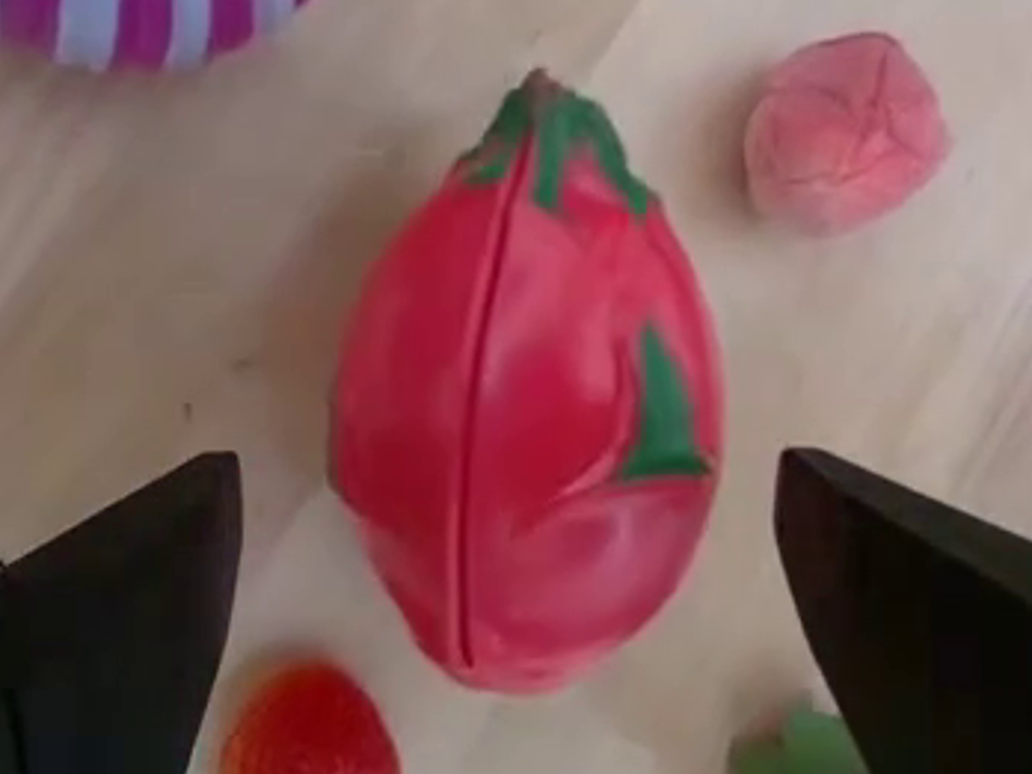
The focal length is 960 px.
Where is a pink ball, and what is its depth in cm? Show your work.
Location: (846, 137)
Opposite edges: (814, 47), (866, 220)
Size in the image = √((866 - 814)² + (220 - 47)²) = 181 px
Physical size ≈ 2.8 cm
Distance = focal length · physical size / size in the image = 960 · 2.8 / 181 = 14.9 cm
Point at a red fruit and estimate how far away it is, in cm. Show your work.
Location: (306, 763)
Opposite edges: (220, 757), (395, 757)
Size in the image = 395 - 220 = 175 px
Physical size ≈ 2.3 cm
Distance = focal length · physical size / size in the image = 960 · 2.3 / 175 = 12.6 cm
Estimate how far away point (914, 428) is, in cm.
18.3
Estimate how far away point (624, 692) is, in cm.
16.2
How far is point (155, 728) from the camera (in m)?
0.081
